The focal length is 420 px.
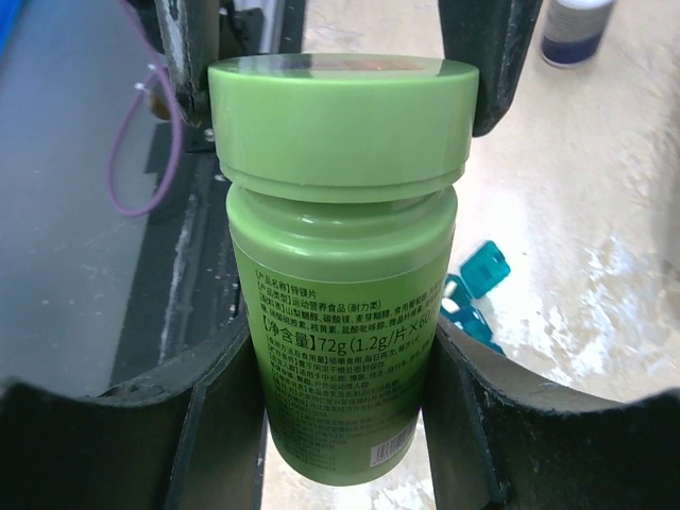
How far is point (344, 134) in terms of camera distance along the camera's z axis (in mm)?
63

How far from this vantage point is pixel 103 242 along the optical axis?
16.84 inches

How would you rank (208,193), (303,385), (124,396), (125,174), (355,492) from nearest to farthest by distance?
(124,396) < (303,385) < (355,492) < (208,193) < (125,174)

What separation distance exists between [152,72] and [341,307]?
54.2 cm

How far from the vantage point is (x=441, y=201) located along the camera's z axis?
3.34 inches

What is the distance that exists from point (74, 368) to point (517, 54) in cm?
43.8

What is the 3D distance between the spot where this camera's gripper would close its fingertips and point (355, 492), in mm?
206

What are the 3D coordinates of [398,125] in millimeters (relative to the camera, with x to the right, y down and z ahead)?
(8, -21, 63)

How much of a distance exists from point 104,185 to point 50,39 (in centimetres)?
31.5

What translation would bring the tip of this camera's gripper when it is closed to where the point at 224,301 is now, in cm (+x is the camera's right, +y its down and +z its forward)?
(-10.9, 1.8, 22.3)

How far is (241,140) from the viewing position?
0.07m

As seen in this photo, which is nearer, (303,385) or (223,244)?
(303,385)

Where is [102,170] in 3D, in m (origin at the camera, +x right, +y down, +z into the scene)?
(-0.277, -0.103, 0.467)

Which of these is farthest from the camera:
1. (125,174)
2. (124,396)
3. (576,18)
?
(125,174)

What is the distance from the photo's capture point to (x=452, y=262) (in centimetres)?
33.7

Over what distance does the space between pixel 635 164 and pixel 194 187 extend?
1.303 feet

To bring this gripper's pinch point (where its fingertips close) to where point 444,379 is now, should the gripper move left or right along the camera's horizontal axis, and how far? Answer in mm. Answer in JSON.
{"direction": "right", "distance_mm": 25}

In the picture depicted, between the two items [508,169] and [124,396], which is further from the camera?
[508,169]

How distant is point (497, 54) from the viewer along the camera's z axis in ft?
0.24

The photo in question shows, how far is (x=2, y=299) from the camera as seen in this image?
433 mm

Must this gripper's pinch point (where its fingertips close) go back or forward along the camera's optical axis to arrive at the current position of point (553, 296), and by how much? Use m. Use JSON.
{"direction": "forward", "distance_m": 0.159}

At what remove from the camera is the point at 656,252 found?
30.1 centimetres

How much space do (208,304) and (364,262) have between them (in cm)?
32.6

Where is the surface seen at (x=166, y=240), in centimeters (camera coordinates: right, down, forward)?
(-17.9, -2.0, 40.9)

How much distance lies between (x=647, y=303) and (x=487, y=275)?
0.384ft

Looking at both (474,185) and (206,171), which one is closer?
(474,185)

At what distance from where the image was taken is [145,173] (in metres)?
0.45
